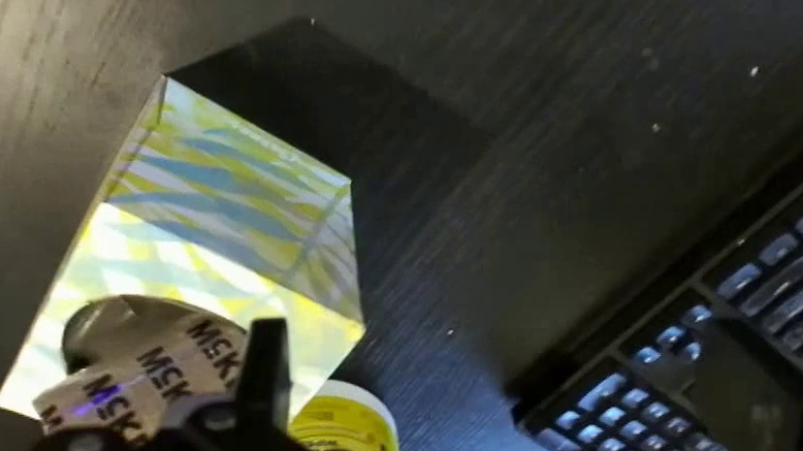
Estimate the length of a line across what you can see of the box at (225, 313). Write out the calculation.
Physical size ≈ 10.3 cm
Endpoints: (76, 238), (334, 368)
Size in pixels = √((334 - 76)² + (368 - 238)²) = 289 px
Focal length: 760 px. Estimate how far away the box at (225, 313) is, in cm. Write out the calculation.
Depth = focal length × physical size / size in pixels = 760 × 10.3 / 289 = 27.1 cm
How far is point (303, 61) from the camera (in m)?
0.353
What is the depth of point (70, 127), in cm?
38.5
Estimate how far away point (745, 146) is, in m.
0.375
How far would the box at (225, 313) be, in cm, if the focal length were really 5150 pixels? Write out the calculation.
Depth = focal length × physical size / size in pixels = 5150 × 10.3 / 289 = 183.5 cm
